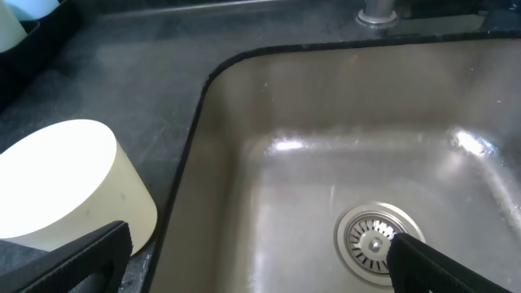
Operator: Name the object, the white cup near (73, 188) or the faucet, that is closer to the gripper's fingertips.
Options: the faucet | the white cup
Robot: the white cup
Operator: Would a straight-line move of 60 centimetres from the gripper's fingertips be enough to reach the drain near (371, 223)?
Options: No | Yes
Robot: Yes
